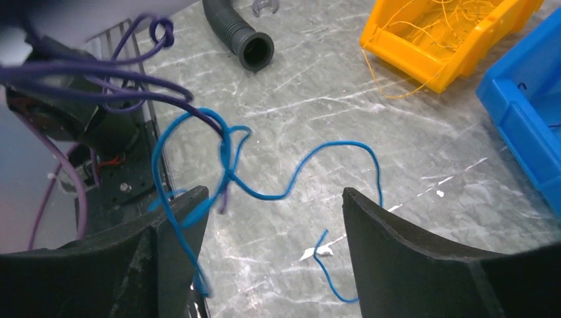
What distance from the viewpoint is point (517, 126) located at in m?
0.25

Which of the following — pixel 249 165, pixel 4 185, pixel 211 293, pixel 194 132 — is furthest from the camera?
pixel 4 185

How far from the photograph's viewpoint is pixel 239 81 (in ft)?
1.36

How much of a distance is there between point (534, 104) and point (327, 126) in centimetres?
21.6

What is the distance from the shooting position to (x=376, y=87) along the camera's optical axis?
0.35 m

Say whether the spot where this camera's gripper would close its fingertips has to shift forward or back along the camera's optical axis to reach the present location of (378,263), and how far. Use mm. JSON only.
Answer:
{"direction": "back", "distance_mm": 68}

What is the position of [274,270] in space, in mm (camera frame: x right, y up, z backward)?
(-11, -111, -282)

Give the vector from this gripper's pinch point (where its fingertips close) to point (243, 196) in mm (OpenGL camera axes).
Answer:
(-43, -25, -179)

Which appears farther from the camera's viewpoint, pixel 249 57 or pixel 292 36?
pixel 292 36

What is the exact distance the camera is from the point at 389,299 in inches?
2.83

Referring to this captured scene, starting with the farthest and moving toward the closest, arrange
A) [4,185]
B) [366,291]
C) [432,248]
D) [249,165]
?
[4,185] → [249,165] → [366,291] → [432,248]

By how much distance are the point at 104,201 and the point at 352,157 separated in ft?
1.02

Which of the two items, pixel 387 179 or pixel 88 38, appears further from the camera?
pixel 88 38

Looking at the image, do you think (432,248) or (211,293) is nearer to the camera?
(432,248)

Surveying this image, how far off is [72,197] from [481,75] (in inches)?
21.10

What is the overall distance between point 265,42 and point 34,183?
1.265 feet

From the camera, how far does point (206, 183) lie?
1.137 feet

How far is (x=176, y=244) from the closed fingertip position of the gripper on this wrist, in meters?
0.06

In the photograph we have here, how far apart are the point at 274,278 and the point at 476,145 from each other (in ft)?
0.81

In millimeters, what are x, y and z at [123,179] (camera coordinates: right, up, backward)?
(-208, -28, -366)

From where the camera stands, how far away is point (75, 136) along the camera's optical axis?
31.4cm

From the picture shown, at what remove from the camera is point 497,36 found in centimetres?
29.7

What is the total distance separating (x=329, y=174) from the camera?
1.035 ft

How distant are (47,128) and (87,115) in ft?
0.14

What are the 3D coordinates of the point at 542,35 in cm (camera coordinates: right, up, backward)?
(20.5, 9.7, -22.6)

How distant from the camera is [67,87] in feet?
0.93

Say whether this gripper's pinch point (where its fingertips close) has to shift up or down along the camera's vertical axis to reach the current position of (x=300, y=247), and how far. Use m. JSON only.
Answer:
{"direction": "down", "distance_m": 0.071}
